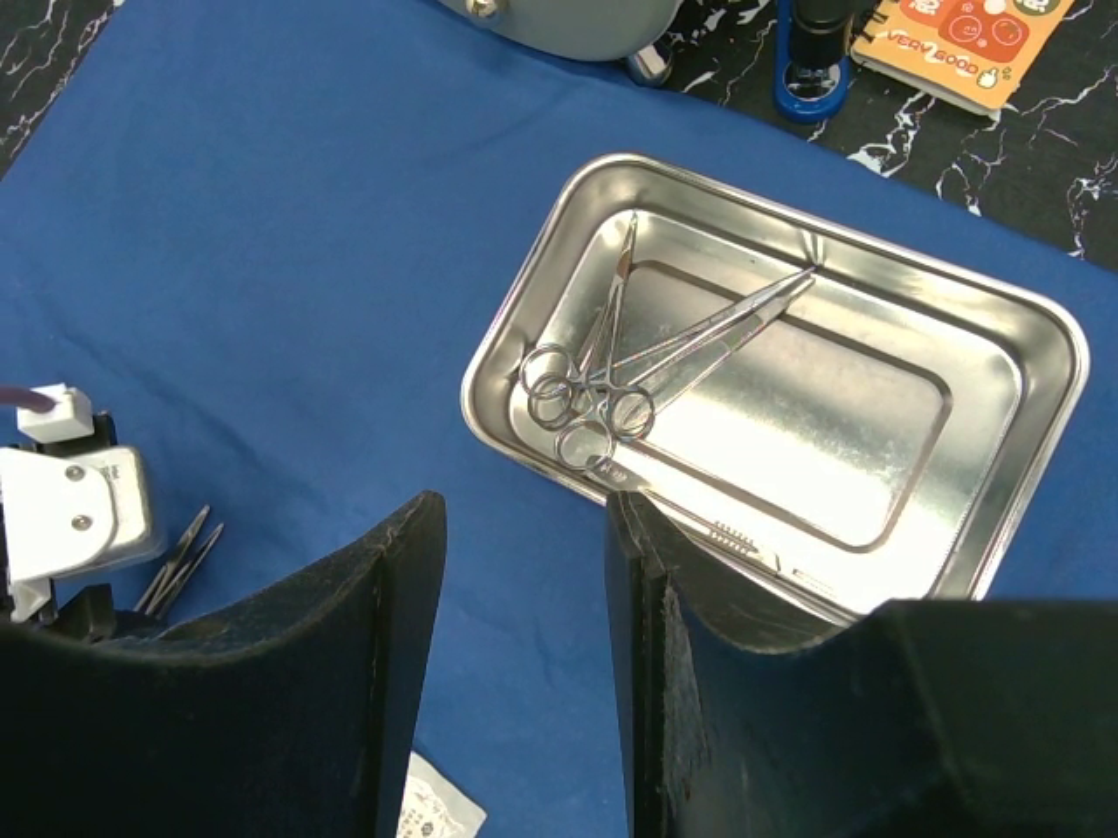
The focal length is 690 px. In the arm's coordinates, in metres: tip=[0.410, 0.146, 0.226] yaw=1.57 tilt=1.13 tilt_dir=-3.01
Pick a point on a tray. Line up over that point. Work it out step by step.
Tray: pixel (860, 461)
Where the gripper would land: (643, 549)
Offset right in the picture: about 0.104 m
Offset up in the picture: about 0.039 m
Picture right, in the arm's axes = (cos(yaw), sin(yaw)) = (cos(1.57), sin(1.57)) = (0.001, 1.000)
Picture up, in the arm's axes = (-sin(yaw), cos(yaw)) = (-1.000, 0.001)
Move = offset right * picture right + offset up * picture up = 0.104 * (0.001, 1.000) + 0.039 * (-1.000, 0.001) = (-0.039, 0.104) m
New position = tip + move = (0.410, 0.146) + (-0.039, 0.104) = (0.371, 0.250) m
Length of the move = sqrt((-0.039)^2 + 0.104^2) = 0.111 m
Already lined up (within 0.02 m)? 0.111 >= 0.02, so no
